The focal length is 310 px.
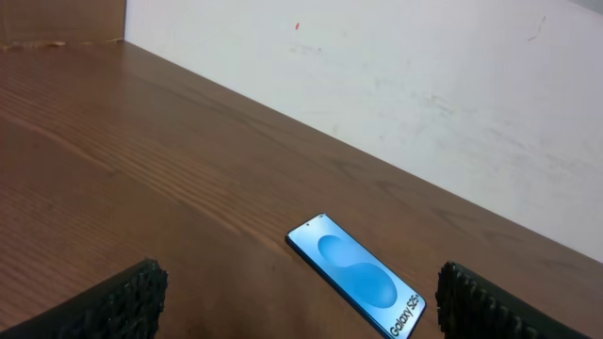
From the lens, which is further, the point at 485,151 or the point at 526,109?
the point at 485,151

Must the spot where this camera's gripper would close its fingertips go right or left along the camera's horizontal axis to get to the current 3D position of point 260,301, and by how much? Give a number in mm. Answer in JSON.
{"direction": "left", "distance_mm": 37}

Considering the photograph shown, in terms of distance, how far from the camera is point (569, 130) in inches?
20.34

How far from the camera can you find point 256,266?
299 millimetres

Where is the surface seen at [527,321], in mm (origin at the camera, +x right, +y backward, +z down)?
(45, -61, 30)

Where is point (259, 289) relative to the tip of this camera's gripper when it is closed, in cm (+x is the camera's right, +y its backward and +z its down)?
(-4.0, -18.4, 7.6)

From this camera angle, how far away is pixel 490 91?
1.708 ft

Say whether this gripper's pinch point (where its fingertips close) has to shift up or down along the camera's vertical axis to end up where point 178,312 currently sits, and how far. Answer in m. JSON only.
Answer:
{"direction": "down", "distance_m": 0.077}

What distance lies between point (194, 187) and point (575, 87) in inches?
23.64

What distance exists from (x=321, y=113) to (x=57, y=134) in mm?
420

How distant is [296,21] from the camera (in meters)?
0.549

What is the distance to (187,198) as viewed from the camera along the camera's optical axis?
0.340m

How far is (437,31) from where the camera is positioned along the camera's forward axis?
1.649 ft

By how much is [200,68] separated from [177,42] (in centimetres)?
6.6

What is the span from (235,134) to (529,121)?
50.2 cm

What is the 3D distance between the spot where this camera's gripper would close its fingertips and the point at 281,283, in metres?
0.213

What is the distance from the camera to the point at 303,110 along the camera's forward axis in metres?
0.617

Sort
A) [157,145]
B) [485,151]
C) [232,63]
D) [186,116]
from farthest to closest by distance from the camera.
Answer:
[232,63] → [485,151] → [186,116] → [157,145]

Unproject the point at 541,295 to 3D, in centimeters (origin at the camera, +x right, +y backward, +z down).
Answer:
(34.3, -43.8, 18.1)

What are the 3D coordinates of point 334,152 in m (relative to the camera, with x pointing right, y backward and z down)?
(0.058, -0.574, -0.033)

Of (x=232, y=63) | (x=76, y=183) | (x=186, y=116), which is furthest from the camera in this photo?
(x=232, y=63)

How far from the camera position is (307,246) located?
336mm

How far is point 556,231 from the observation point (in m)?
0.596

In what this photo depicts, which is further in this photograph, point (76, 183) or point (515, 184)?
point (515, 184)

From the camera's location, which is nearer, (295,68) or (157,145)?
(157,145)

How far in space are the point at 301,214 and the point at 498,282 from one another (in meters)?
0.295
